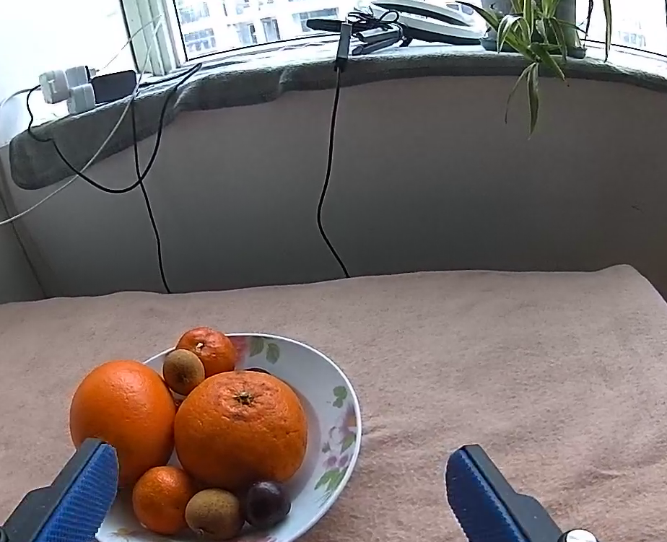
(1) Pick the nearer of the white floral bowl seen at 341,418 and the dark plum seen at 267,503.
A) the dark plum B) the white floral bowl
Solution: A) the dark plum
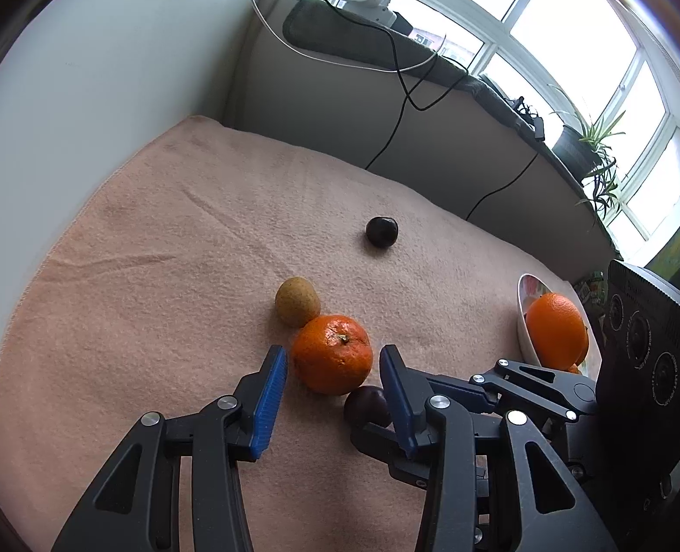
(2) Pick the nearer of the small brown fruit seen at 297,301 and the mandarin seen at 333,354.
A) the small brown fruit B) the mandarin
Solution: B) the mandarin
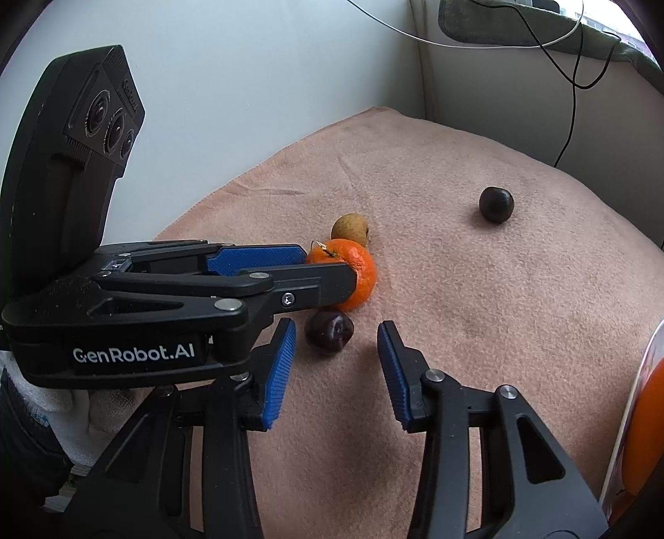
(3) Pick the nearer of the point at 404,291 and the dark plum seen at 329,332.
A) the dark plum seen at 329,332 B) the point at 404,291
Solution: A) the dark plum seen at 329,332
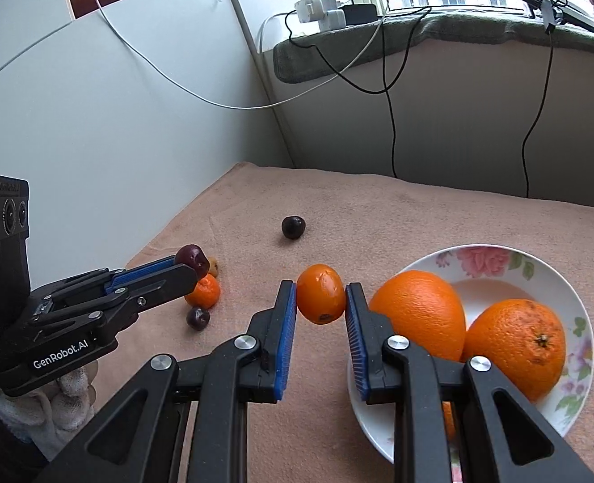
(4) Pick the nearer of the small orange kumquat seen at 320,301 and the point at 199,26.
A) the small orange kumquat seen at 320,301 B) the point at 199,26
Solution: A) the small orange kumquat seen at 320,301
